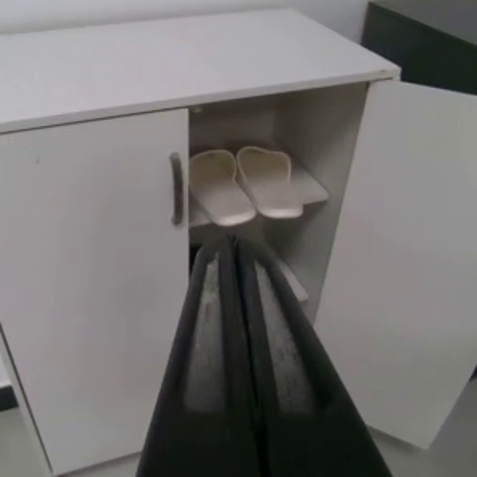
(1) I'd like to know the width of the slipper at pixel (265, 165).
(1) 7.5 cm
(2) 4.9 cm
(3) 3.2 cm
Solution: 1
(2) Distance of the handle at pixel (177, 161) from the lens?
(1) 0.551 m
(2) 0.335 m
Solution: 1
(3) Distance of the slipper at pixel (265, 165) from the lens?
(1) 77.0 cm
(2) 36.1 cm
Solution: 1
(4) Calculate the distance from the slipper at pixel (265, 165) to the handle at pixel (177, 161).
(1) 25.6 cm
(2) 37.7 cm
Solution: 1
